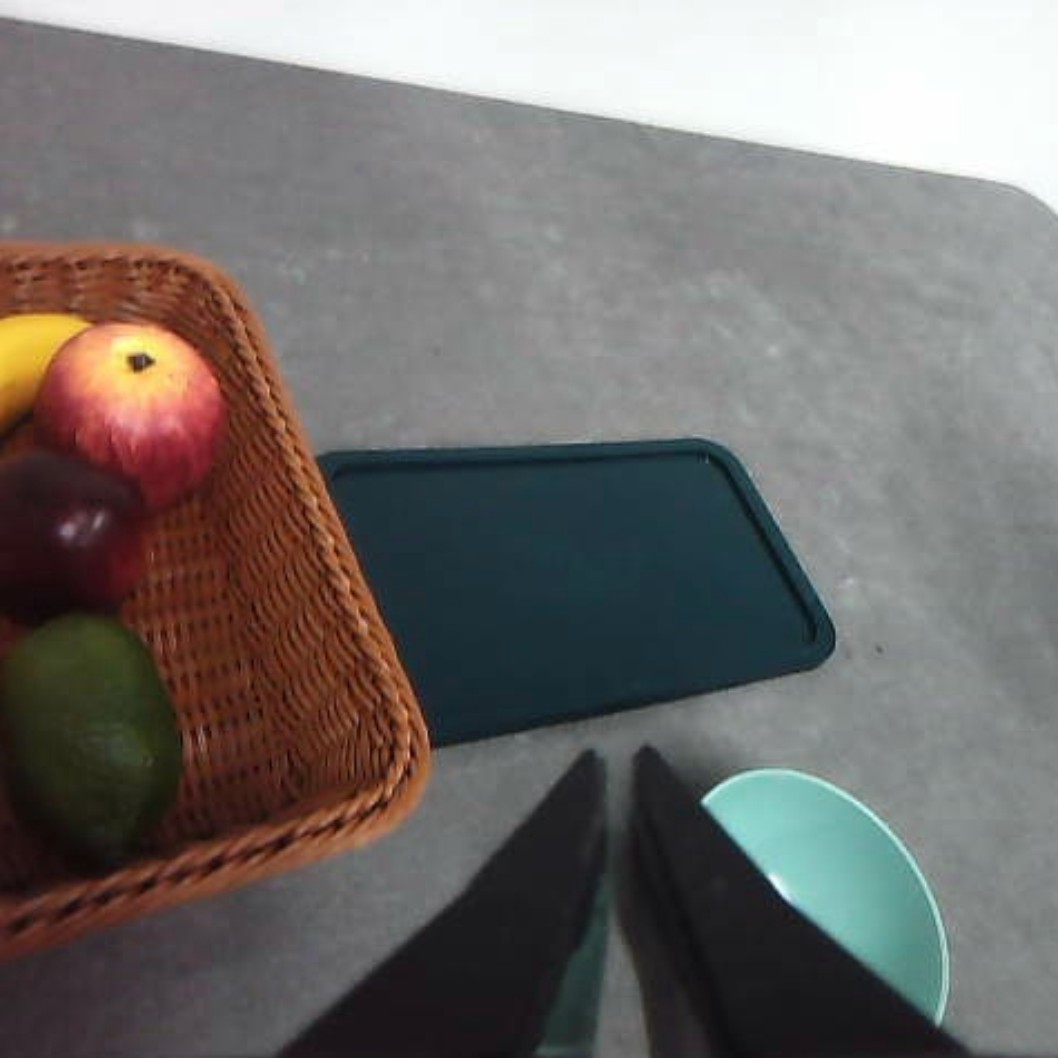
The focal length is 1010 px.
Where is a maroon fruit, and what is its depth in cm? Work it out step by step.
Location: (45, 533)
Opposite edges: (27, 618), (75, 456)
Size in the image = √((75 − 27)² + (618 − 456)²) = 169 px
True size ≈ 6.3 cm
Depth = focal length × true size / size in the image = 1010 × 6.3 / 169 = 37.7 cm
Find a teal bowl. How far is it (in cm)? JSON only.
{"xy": [838, 880], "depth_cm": 44.6}
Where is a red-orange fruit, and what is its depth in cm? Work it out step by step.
Location: (132, 406)
Opposite edges: (99, 465), (178, 338)
Size in the image = √((178 − 99)² + (465 − 338)²) = 150 px
True size ≈ 6.3 cm
Depth = focal length × true size / size in the image = 1010 × 6.3 / 150 = 42.4 cm
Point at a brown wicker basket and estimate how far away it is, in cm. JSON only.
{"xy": [332, 671], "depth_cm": 38.8}
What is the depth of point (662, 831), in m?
0.098
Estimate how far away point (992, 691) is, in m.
0.603
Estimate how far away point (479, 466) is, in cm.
54.5
